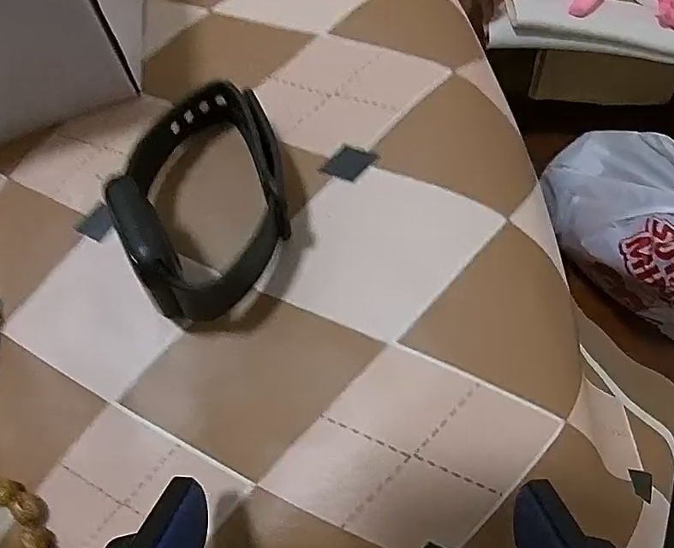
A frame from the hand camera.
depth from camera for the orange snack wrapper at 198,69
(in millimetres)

The camera can't see the orange snack wrapper from here.

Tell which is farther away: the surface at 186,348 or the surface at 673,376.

the surface at 673,376

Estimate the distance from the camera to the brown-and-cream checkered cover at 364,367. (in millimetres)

138mm

